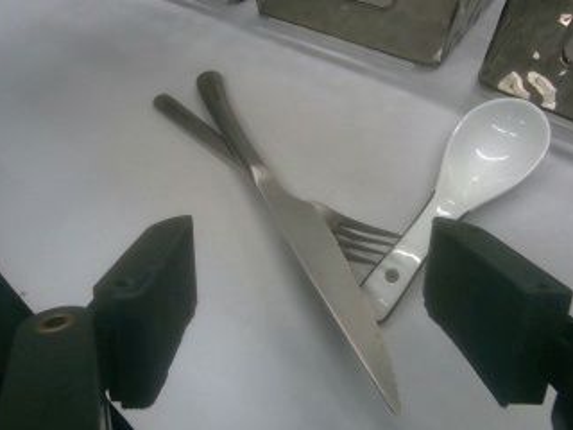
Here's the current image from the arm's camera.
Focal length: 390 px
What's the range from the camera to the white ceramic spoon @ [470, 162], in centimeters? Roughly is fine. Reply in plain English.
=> The range from the camera to the white ceramic spoon @ [470, 162] is 20 centimeters.
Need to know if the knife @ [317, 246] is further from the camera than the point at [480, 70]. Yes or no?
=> no
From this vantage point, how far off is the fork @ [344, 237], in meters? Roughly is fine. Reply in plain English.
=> The fork @ [344, 237] sits 0.19 meters from the camera.
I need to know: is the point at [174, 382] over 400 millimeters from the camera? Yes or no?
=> no
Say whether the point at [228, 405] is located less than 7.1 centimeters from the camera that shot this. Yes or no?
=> no
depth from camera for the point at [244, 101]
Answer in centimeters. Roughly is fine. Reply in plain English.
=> The z-distance from the camera to the point at [244, 101] is 25 centimeters.
